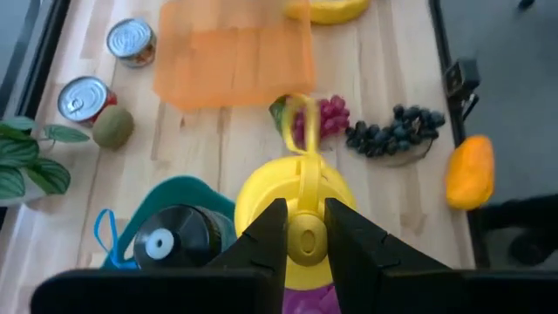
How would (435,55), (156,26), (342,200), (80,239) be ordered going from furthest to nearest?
1. (156,26)
2. (435,55)
3. (80,239)
4. (342,200)

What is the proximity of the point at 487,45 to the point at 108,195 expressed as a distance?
147.9 cm

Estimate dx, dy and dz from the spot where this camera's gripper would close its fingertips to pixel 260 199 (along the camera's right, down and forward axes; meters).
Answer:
(-0.018, -0.003, 0.002)

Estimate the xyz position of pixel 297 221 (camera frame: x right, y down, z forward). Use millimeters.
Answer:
(5, 21, 94)

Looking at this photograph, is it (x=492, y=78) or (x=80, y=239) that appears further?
(x=492, y=78)

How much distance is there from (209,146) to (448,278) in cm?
45.4

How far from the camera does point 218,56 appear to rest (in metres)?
0.52

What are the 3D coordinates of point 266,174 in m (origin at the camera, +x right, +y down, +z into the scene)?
(-0.007, 0.006, 0.123)

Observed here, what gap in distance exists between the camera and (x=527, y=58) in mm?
1158

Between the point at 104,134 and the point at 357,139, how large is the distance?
401mm

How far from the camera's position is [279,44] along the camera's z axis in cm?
51.9

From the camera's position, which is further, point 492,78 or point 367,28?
point 492,78

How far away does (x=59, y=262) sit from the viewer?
1.398 feet

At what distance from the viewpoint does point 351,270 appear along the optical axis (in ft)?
0.25

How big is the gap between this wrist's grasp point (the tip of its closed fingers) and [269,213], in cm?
2.4

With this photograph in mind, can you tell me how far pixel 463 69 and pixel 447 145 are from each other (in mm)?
115

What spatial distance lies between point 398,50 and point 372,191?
0.26 metres

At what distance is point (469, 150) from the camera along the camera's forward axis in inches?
15.72

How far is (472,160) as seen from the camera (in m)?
0.39

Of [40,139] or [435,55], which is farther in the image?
[435,55]

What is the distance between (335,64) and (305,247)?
18.03 inches

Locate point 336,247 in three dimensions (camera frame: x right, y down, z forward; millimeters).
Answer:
(17, 27, 86)

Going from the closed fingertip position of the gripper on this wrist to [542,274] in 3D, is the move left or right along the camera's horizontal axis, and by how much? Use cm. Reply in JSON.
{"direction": "right", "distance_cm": 2.3}

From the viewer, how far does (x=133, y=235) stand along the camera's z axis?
0.32 metres

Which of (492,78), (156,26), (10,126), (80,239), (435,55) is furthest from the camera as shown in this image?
(492,78)

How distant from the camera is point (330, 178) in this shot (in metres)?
0.12

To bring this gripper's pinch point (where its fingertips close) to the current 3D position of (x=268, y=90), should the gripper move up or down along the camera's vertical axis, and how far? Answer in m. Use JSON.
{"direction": "up", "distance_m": 0.126}
